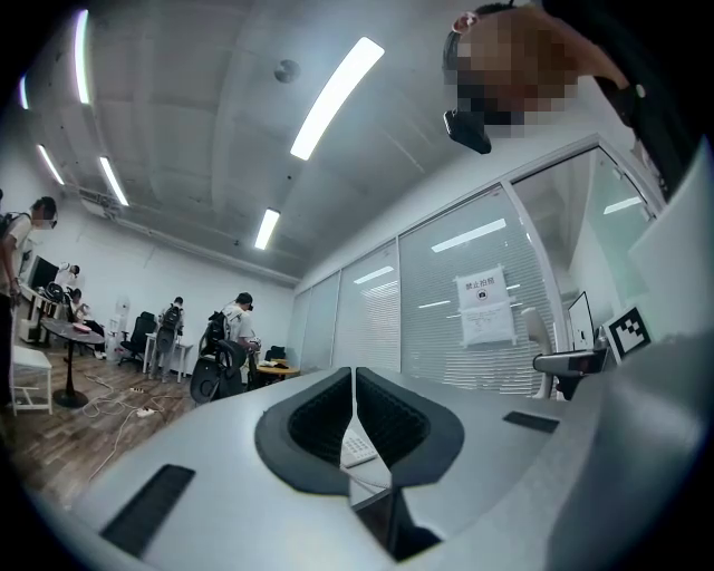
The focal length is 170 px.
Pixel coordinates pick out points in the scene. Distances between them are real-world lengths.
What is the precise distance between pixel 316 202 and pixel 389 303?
2344 mm

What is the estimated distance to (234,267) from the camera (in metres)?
3.609

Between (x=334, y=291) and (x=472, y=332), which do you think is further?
(x=334, y=291)

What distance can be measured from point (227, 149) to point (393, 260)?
3030mm

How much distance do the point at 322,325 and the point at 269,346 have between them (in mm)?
2157

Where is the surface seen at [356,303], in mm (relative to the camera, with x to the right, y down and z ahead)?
(6, 226, 2013)

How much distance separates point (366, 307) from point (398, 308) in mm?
463

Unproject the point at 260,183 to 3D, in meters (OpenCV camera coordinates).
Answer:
(-1.693, -1.813, 2.489)

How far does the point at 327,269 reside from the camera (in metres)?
2.956

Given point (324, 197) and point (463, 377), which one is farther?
point (324, 197)

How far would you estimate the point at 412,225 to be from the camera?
5.156 ft

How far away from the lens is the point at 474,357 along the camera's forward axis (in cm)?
86.2

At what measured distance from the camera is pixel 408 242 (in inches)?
62.31

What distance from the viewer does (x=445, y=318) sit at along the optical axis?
3.608 feet

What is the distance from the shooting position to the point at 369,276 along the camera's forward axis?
1.947 metres

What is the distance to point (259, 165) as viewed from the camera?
7.102 ft

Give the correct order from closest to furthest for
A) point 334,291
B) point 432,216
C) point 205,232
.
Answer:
point 432,216 < point 334,291 < point 205,232
